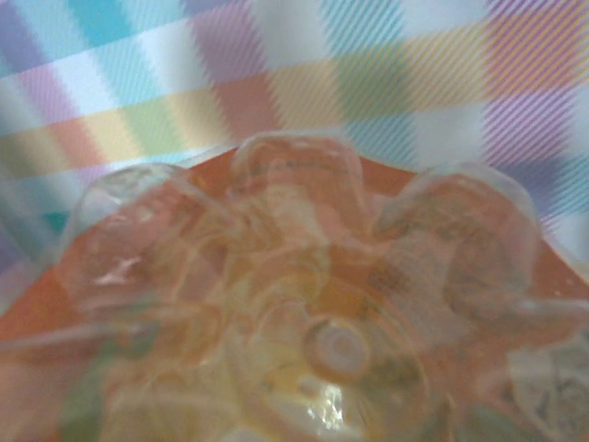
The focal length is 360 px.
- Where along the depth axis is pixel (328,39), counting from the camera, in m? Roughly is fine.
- approx. 0.44 m
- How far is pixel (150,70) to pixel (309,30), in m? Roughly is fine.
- approx. 0.24 m
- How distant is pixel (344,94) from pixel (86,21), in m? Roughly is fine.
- approx. 0.38 m
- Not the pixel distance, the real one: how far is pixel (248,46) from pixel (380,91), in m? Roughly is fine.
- approx. 0.18 m
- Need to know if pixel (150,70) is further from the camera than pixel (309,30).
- yes
